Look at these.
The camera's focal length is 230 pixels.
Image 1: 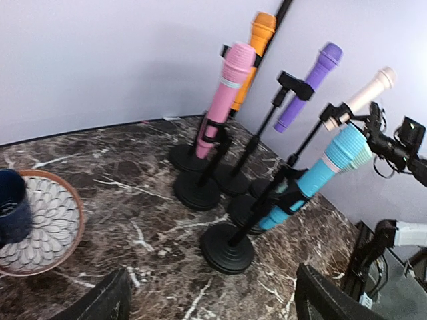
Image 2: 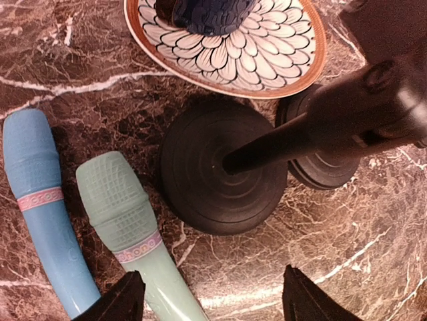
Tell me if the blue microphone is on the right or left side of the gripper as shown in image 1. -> right
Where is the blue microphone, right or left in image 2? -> left
